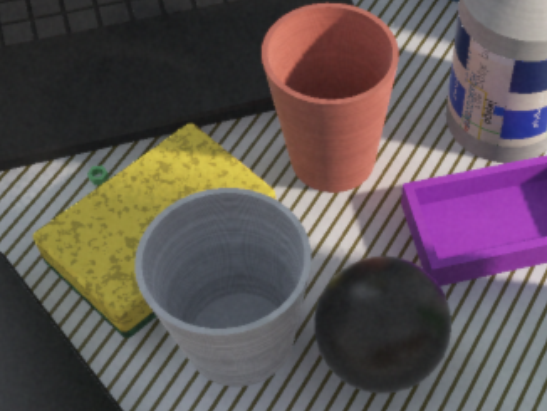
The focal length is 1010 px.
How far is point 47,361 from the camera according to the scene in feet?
1.682

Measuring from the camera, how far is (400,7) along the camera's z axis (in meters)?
0.654

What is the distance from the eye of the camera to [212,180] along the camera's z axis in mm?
549

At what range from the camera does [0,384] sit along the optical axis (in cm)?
50.7

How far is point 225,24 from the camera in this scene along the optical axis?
0.635 meters

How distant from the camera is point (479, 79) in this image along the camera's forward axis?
1.752ft

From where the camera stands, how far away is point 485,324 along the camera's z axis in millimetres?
517

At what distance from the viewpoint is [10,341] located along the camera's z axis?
0.521 metres
